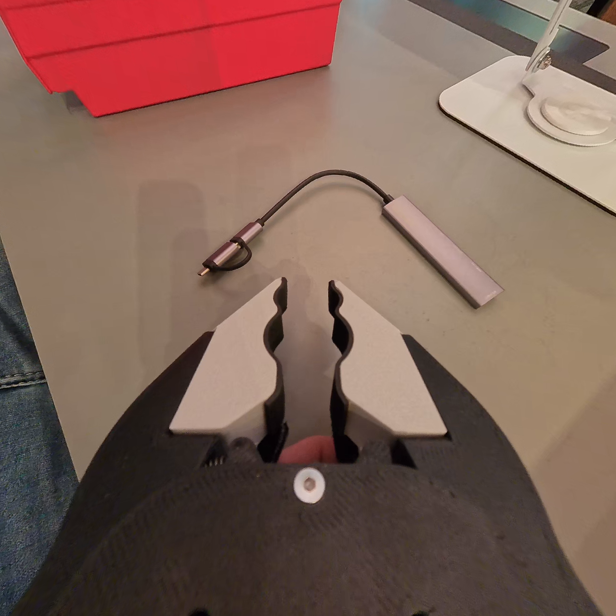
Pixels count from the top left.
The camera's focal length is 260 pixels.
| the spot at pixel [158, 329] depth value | 0.170 m |
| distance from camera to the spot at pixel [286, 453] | 0.141 m |
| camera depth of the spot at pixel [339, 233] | 0.205 m |
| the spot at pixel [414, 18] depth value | 0.361 m |
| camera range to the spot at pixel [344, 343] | 0.102 m |
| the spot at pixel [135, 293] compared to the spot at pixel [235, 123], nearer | the spot at pixel [135, 293] |
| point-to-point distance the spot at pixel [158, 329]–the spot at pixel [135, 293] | 0.034 m |
